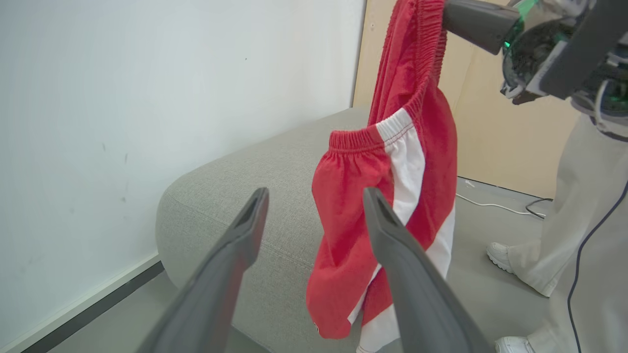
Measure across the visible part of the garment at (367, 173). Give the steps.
True span ≈ 12.2 cm
Edge pixels: (315, 171), (456, 179)
Span in the image = √((456 - 315)² + (179 - 171)²) = 141 px
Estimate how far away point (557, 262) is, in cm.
61.2
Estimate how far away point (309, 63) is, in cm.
98.7
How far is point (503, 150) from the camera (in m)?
1.246
